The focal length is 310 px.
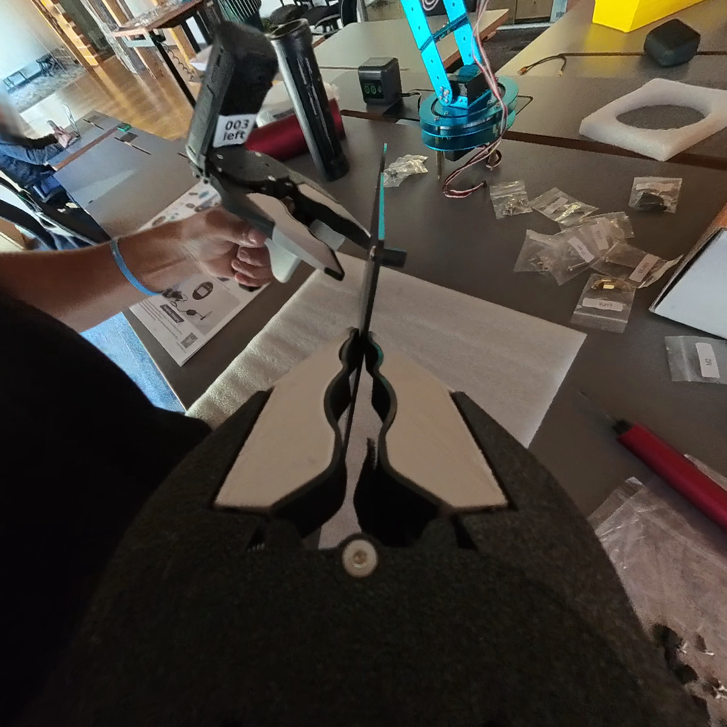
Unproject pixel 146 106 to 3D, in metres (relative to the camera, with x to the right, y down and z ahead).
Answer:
(-3.002, -3.558, 4.225)

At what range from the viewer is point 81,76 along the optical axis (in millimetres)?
4845

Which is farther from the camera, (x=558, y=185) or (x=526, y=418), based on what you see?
(x=558, y=185)

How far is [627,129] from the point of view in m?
0.370

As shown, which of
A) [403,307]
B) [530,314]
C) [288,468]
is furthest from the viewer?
[403,307]

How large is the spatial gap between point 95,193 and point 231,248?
261.3 cm

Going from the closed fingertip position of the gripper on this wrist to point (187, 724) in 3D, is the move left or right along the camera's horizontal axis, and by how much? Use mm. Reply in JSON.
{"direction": "left", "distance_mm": 20}

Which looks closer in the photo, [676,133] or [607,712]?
[607,712]

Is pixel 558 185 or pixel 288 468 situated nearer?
pixel 288 468

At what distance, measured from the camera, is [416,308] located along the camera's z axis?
13.34 inches

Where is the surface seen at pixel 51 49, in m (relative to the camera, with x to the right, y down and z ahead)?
(-4.776, -4.816, 4.672)

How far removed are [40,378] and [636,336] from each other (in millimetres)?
457

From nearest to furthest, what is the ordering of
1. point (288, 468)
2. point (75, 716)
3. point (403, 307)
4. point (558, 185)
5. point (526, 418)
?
point (75, 716) → point (288, 468) → point (526, 418) → point (403, 307) → point (558, 185)

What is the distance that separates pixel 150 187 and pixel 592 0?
214.6cm

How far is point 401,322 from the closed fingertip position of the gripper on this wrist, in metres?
0.189

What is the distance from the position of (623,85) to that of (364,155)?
0.392 m

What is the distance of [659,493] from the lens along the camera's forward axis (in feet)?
0.679

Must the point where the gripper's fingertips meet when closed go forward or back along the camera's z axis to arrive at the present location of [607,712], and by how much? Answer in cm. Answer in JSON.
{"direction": "back", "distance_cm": 11.5}

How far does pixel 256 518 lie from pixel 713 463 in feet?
0.985

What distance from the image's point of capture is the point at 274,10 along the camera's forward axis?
164.39 inches

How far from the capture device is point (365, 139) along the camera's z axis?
0.568 meters

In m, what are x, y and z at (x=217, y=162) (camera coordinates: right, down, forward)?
(-0.123, -0.169, 0.257)

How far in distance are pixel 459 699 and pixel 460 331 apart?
0.295 metres

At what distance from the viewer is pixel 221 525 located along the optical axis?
60 mm

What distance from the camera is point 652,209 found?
323 millimetres

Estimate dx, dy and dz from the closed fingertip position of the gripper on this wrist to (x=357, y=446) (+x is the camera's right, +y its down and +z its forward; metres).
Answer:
(-0.005, 0.090, 0.125)

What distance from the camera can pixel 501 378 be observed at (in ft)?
0.901
